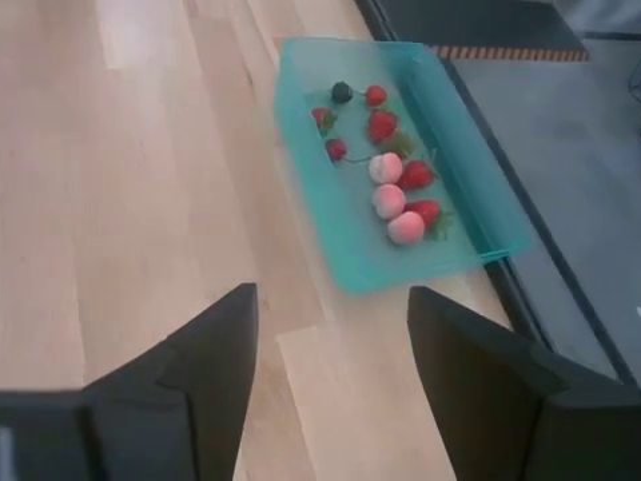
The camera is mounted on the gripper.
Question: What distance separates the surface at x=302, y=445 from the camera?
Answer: About 12.7 inches.

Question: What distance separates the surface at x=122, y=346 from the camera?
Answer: About 12.0 inches.

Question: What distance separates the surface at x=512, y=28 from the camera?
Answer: About 96.0 inches.

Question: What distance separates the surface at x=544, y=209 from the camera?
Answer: About 74.2 inches.

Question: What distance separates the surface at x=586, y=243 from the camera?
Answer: About 73.9 inches.

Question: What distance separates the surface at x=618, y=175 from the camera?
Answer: About 86.0 inches.

